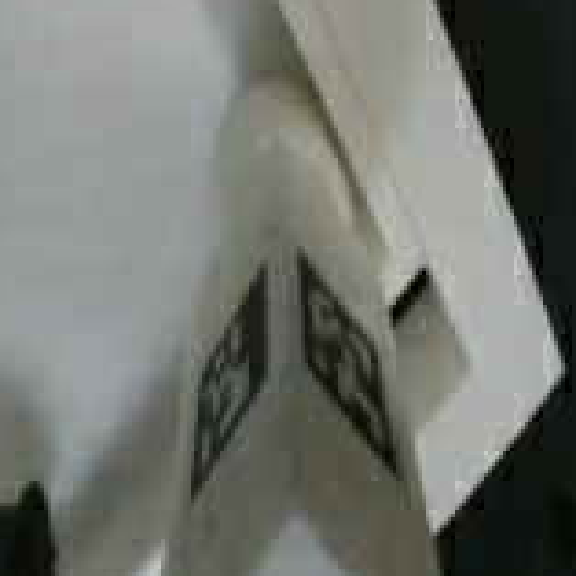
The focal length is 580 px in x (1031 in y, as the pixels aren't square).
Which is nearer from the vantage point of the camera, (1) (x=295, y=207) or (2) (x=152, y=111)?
(1) (x=295, y=207)

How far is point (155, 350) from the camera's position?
174 millimetres

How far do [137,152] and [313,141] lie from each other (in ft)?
0.166

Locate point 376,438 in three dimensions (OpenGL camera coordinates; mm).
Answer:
(14, -14, -96)

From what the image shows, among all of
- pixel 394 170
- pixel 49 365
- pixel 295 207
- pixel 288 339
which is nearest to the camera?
pixel 288 339

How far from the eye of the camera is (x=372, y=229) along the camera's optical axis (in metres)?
0.152

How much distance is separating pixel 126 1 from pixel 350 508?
0.337ft

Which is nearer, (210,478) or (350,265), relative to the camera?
(210,478)

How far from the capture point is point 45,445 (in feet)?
0.578

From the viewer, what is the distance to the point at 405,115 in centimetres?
14.0

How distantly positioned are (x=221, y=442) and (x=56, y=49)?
88mm

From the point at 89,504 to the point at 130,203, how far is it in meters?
0.060

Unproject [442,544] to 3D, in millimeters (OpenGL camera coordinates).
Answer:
(54, -51, -212)

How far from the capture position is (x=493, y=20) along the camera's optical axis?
0.166 metres

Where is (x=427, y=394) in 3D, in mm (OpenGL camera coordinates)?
(39, -17, -167)

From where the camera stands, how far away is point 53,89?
150 mm

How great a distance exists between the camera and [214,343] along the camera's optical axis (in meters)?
0.113

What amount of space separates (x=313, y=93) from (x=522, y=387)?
0.241 ft

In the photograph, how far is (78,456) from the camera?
0.588 ft

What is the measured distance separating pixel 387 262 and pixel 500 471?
0.085 m

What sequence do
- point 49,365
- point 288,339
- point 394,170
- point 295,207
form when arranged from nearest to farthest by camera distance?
point 288,339, point 295,207, point 394,170, point 49,365

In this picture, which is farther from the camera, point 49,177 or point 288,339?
point 49,177

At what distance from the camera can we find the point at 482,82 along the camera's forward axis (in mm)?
171
